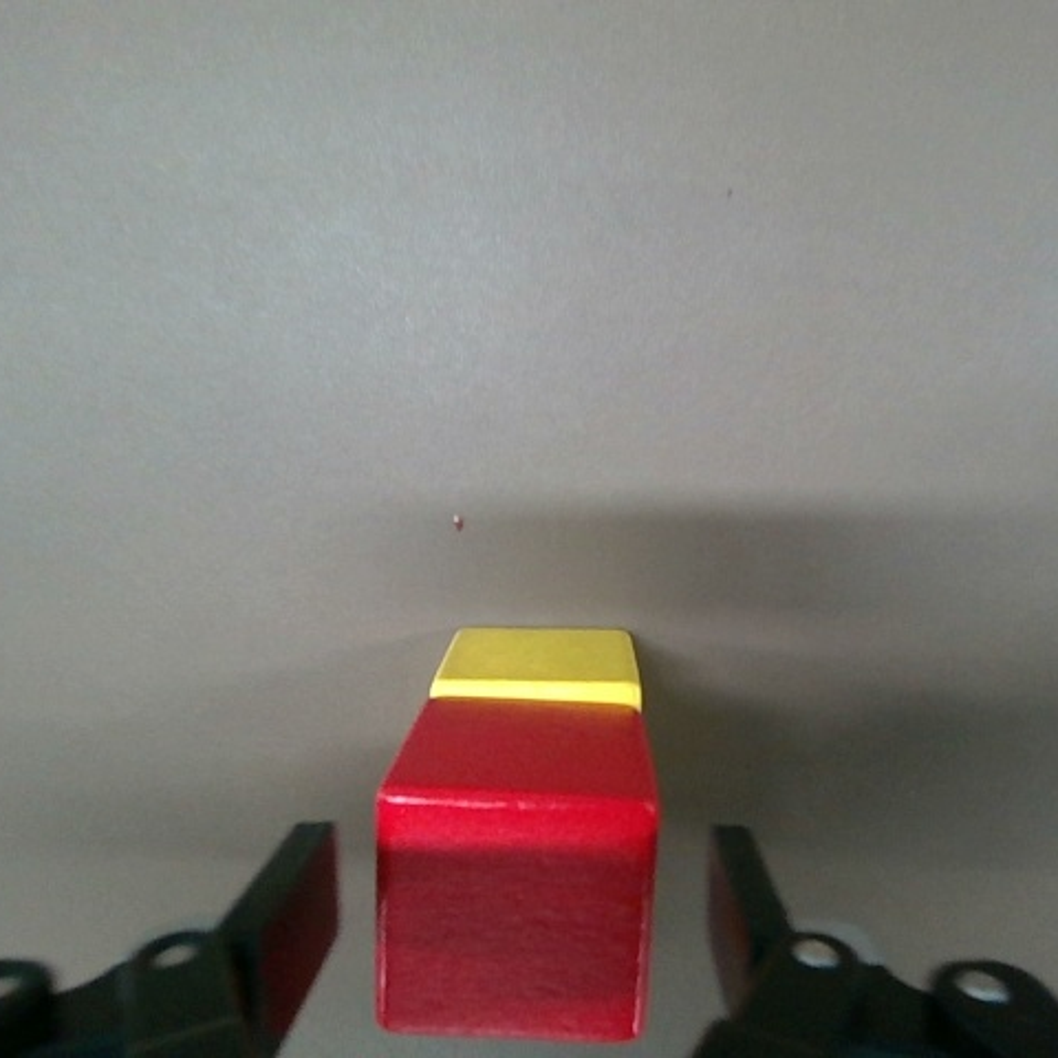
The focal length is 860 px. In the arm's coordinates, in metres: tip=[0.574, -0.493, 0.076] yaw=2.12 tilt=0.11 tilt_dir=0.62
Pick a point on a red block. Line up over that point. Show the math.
Red block: pixel (516, 805)
Where the gripper would land: (521, 861)
Error right in the picture ≈ 0.001 m
Error up in the picture ≈ 0.021 m
Picture right, in the arm's axes = (cos(yaw), sin(yaw)) = (cos(2.12), sin(2.12)) = (-0.522, 0.853)
Picture up, in the arm's axes = (-sin(yaw), cos(yaw)) = (-0.853, -0.522)
Move = error right × picture right + error up × picture up = 0.001 × (-0.522, 0.853) + 0.021 × (-0.853, -0.522) = (-0.018, -0.010) m
Goal = tip + move = (0.574, -0.493) + (-0.018, -0.010) = (0.556, -0.503) m
Distance to move = √((-0.018)² + (-0.010)²) = 0.021 m
Lined up to begin with (within 0.02 m)? 0.021 ≥ 0.02, so no
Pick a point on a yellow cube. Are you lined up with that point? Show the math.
Yellow cube: pixel (585, 666)
Where the gripper would land: (521, 861)
Error right in the picture ≈ 0.014 m
Error up in the picture ≈ 0.021 m
Picture right, in the arm's axes = (cos(yaw), sin(yaw)) = (cos(2.12), sin(2.12)) = (-0.522, 0.853)
Picture up, in the arm's axes = (-sin(yaw), cos(yaw)) = (-0.853, -0.522)
Move = error right × picture right + error up × picture up = 0.014 × (-0.522, 0.853) + 0.021 × (-0.853, -0.522) = (-0.025, 0.001) m
Goal = tip + move = (0.574, -0.493) + (-0.025, 0.001) = (0.549, -0.492) m
Distance to move = √((-0.025)² + 0.001²) = 0.025 m
Lined up (within 0.02 m)? 0.025 ≥ 0.02, so no
